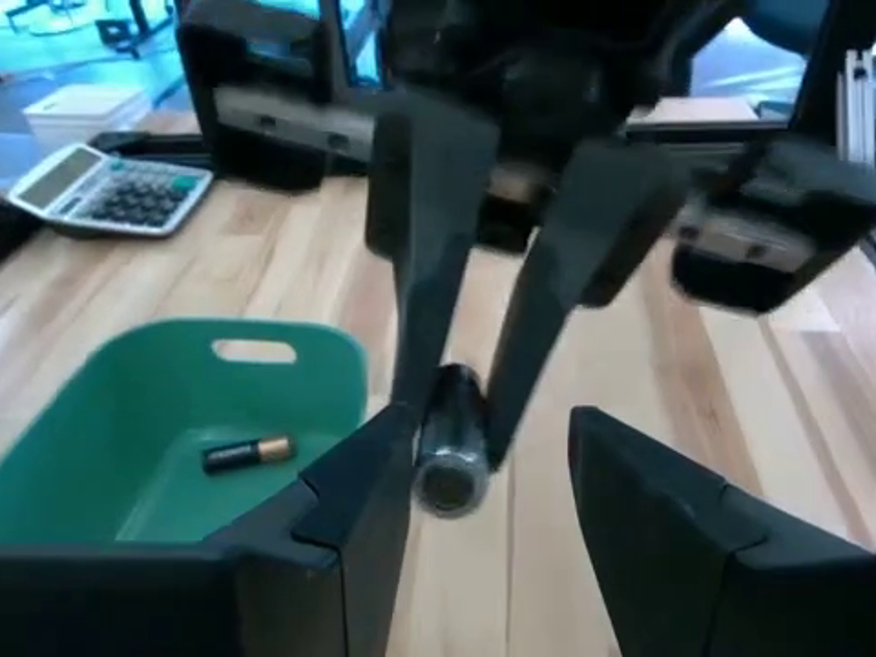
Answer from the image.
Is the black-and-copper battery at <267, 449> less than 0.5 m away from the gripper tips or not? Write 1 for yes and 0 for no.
1

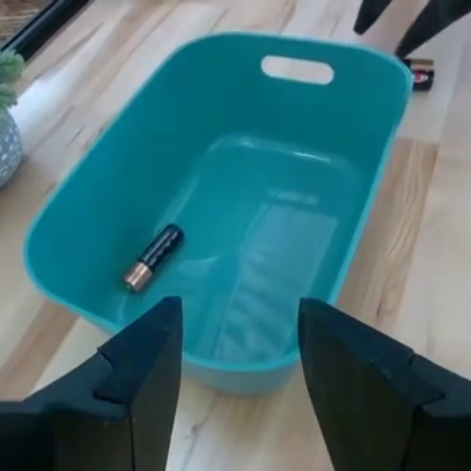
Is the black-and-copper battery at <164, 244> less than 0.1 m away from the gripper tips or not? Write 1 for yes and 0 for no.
0

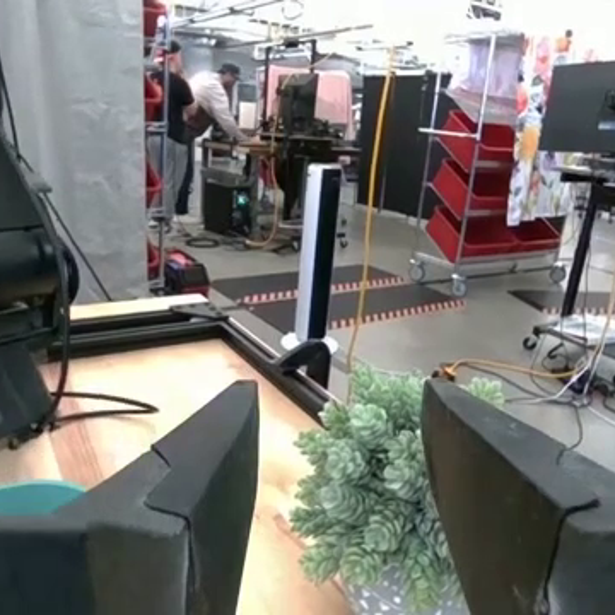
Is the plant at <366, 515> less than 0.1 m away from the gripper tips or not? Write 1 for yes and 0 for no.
0

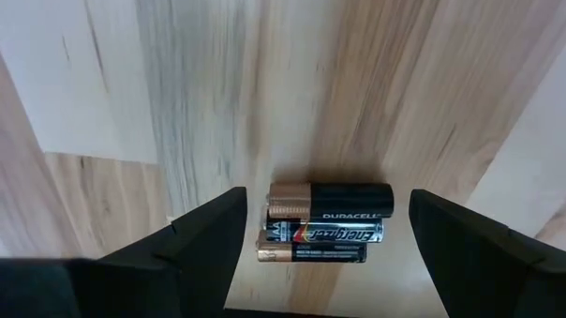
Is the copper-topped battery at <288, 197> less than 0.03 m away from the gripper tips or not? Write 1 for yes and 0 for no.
1

